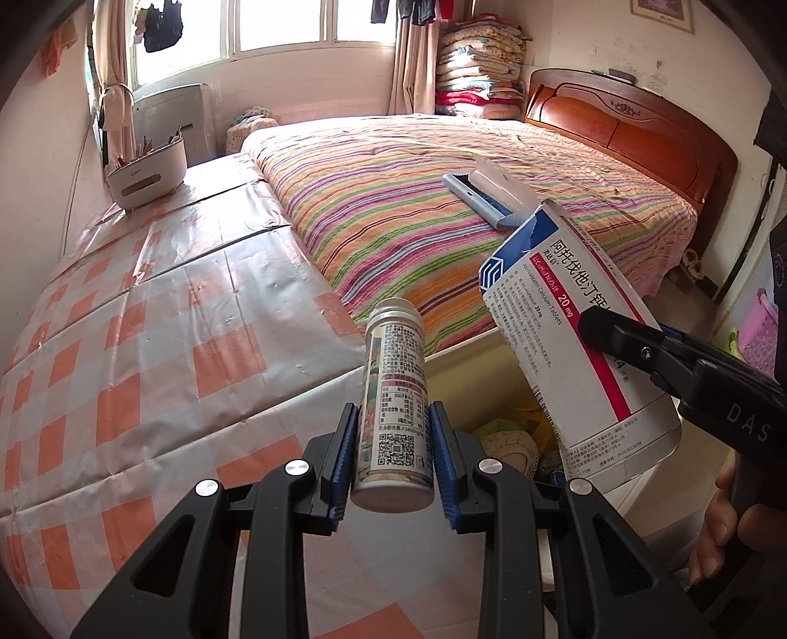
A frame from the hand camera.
- The orange-and-white checked plastic cover at pixel (148, 344) is the target. Which way does the small white pill bottle have to move in the image to reach it, right or left?
[1] right
[2] left
- [2]
- The small white pill bottle is the goal; which way does the orange-and-white checked plastic cover at pixel (148, 344) move relative to the camera: farther or closer?
[1] farther
[2] closer
- [2]
- Fingers open to 1 cm. Is the small white pill bottle too wide for them?
[1] Yes
[2] No
- [1]
